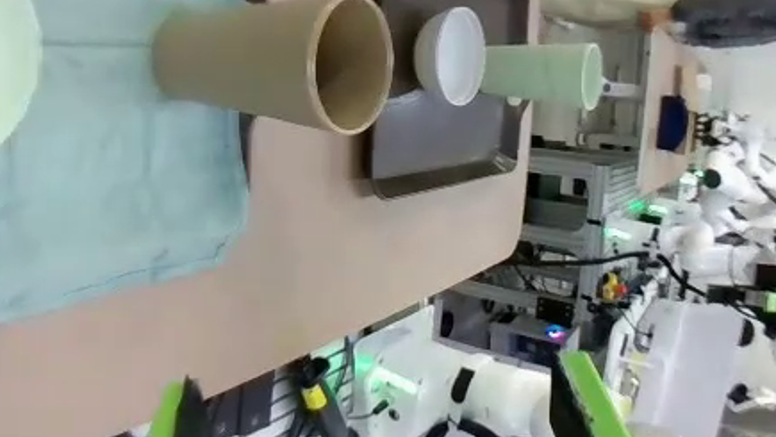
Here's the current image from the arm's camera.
Check whether the width of the brown cup at [277, 61] is under 3 centimeters. Reply YES or NO.
Answer: NO
how far away is the brown cup at [277, 61] from the camera in this shot
Answer: approx. 36.8 centimeters
